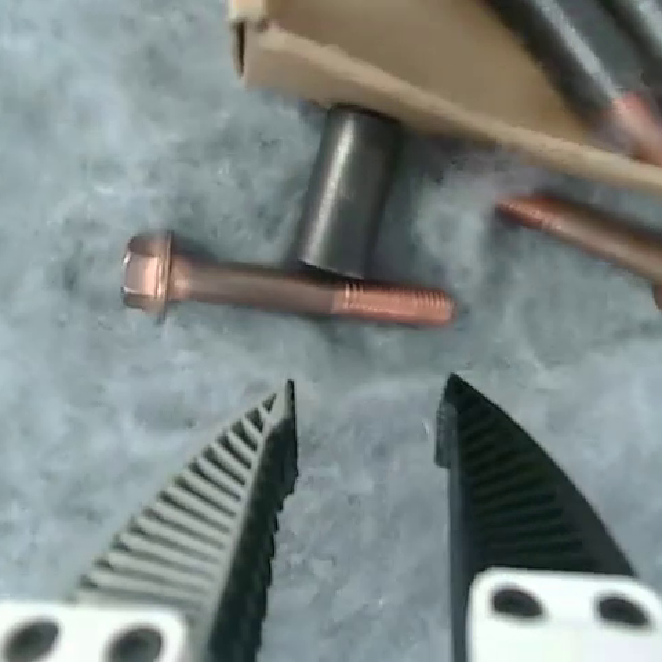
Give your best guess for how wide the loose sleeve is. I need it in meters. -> ~0.017 m
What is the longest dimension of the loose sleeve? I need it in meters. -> ~0.034 m
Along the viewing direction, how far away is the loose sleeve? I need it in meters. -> ~0.129 m
